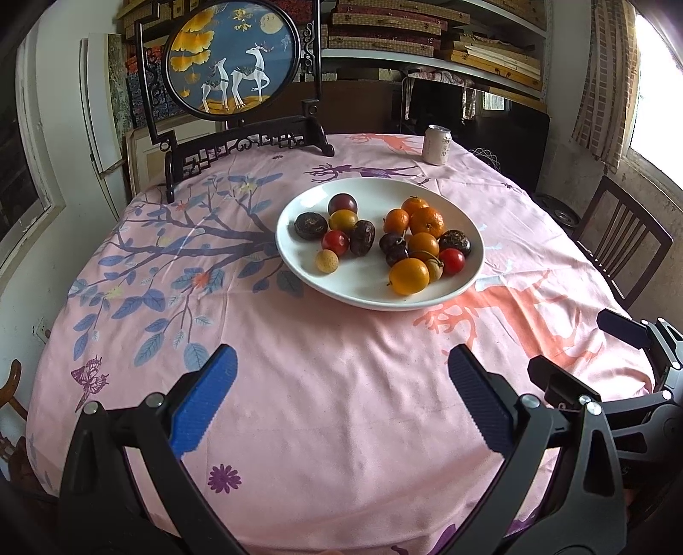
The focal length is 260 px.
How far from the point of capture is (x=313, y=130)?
0.57 meters

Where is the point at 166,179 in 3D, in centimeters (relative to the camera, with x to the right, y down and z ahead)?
(-35.8, -18.8, 42.7)

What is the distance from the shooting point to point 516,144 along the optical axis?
111.9 cm

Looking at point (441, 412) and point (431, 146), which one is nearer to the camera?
point (441, 412)

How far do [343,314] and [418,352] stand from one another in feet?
0.27

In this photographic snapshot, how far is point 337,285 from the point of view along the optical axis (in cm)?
27.0

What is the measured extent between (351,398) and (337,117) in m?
1.23

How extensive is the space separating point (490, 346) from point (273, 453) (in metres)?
0.22

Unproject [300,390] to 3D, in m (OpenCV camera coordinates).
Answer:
(-0.033, 0.098, 0.197)

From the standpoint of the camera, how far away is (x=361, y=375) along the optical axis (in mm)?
209

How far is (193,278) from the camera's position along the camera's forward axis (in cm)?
28.3

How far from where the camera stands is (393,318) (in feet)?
0.83

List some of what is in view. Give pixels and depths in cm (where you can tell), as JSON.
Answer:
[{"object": "drink can", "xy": [436, 145], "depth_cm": 52.2}, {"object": "framed round deer screen", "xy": [230, 60], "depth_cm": 37.3}, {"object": "white plate", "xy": [427, 194]}]

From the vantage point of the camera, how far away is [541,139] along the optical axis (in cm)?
107.0

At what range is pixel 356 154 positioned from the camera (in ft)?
1.90

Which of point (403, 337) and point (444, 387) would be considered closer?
point (444, 387)

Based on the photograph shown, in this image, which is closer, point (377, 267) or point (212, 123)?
point (377, 267)

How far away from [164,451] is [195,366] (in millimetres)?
186
